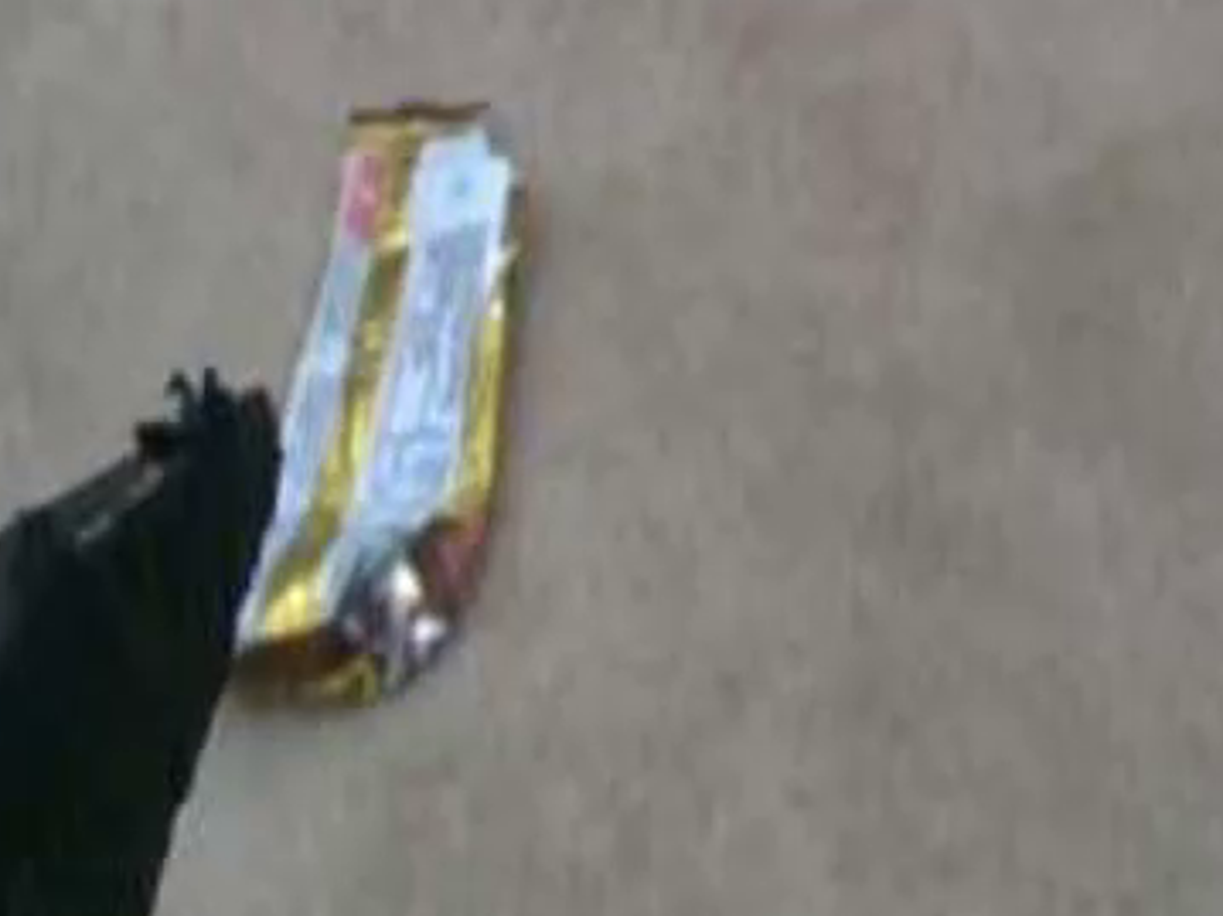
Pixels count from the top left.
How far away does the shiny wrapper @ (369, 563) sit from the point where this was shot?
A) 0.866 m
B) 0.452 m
B)
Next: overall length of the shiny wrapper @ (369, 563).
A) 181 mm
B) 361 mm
A)
